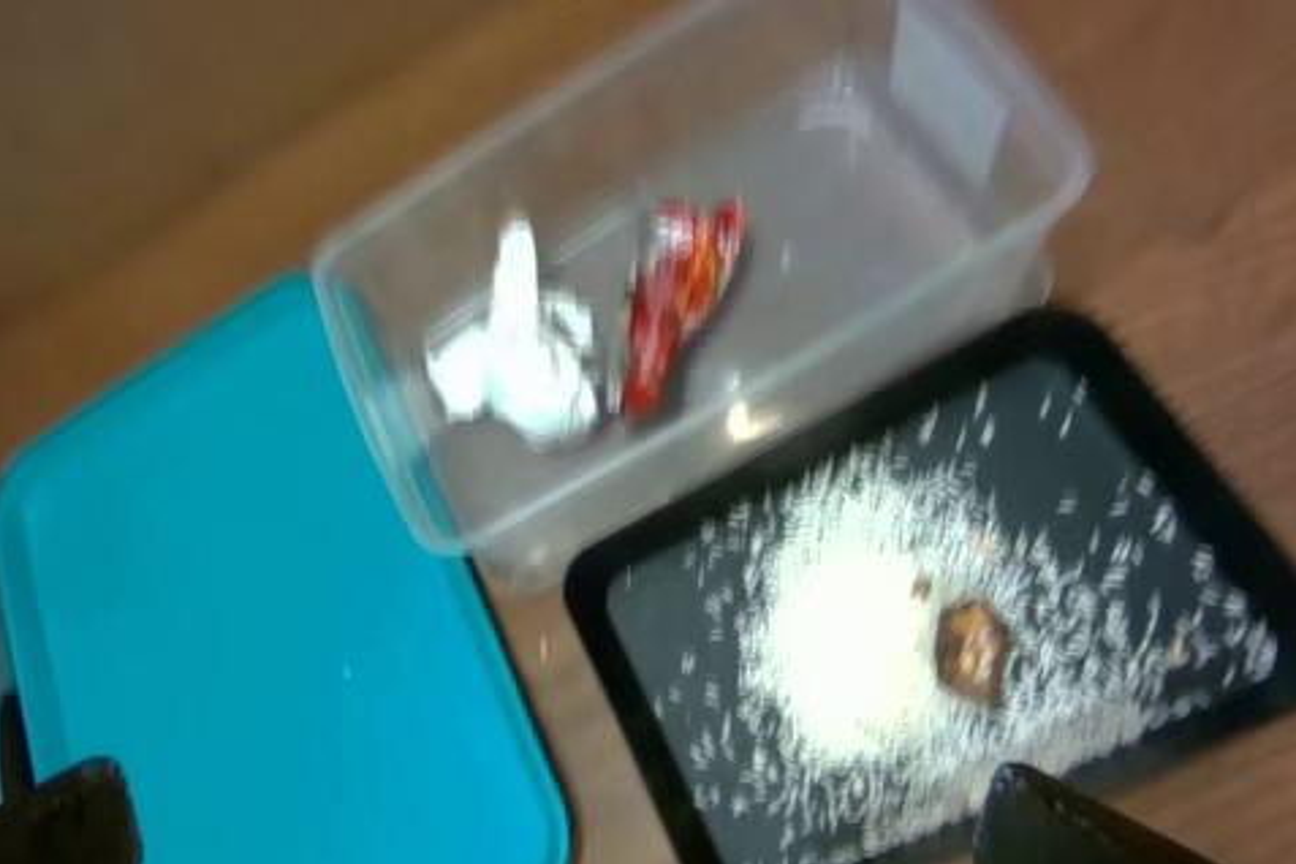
Hey, how wide's the red wrapper near (x=683, y=270) (centimetres)? Tell me briefly.
The red wrapper near (x=683, y=270) has a width of 3.9cm.
How far into the scene is the red wrapper near (x=683, y=270), counting from the camera (centimetres)? Tell me briefly.
Measured from the camera, the red wrapper near (x=683, y=270) is 46.1cm away.
